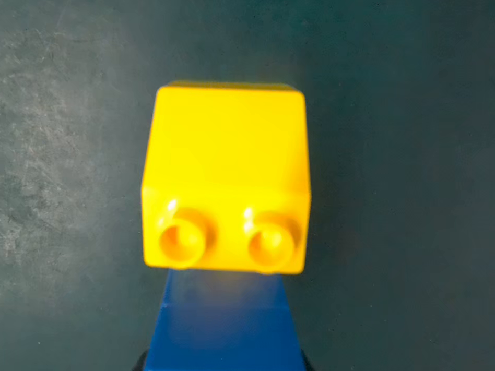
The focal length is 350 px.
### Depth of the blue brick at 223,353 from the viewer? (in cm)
Its depth is about 7.4cm.

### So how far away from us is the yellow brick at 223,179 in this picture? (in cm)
I'd estimate 7.9cm.

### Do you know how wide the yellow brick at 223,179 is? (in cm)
Close to 3.8cm.

